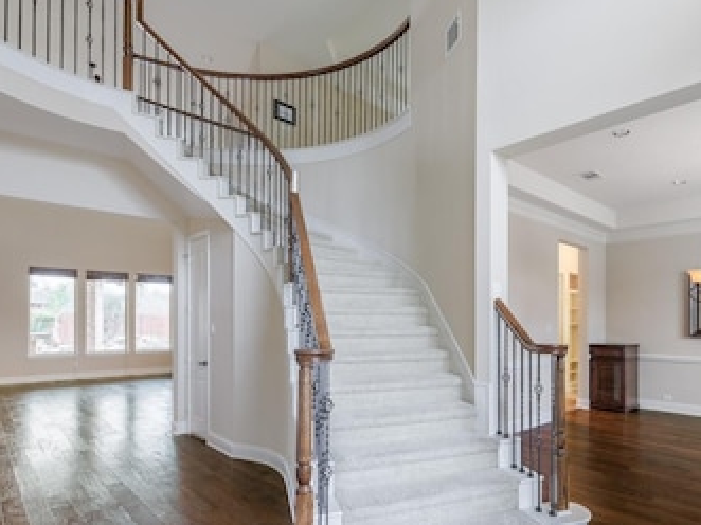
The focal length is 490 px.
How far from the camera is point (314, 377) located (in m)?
2.44

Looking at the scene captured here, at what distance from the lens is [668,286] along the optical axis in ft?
20.5

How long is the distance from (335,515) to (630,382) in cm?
552

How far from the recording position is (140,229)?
39.1 feet

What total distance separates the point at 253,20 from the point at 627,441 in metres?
7.45

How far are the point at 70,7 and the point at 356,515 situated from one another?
25.1 feet

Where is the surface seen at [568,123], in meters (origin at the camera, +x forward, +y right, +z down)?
(2.93, 1.37, -0.85)

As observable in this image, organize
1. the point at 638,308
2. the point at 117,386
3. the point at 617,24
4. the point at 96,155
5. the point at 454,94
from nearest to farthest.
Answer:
the point at 617,24
the point at 454,94
the point at 96,155
the point at 638,308
the point at 117,386

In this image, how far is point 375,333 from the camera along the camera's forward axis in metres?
3.96

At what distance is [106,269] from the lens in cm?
1167

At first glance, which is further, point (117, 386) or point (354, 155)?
point (117, 386)

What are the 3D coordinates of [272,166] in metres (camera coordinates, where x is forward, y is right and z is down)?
(5.59, -0.71, -0.96)

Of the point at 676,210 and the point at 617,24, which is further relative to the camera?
the point at 676,210

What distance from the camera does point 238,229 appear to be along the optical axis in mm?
4765

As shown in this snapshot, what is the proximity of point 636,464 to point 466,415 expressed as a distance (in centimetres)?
195

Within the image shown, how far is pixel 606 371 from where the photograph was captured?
6.29m

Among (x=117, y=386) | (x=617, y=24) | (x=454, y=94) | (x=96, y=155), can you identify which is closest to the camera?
(x=617, y=24)

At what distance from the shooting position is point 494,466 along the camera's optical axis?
3.00m

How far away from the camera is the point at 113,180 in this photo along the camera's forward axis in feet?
18.3

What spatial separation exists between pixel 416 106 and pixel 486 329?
2.48m

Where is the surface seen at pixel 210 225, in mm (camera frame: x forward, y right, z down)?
(5387, -1285, -319)

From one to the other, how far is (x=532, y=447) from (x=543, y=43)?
2.65 m

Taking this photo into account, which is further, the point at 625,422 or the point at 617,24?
the point at 625,422
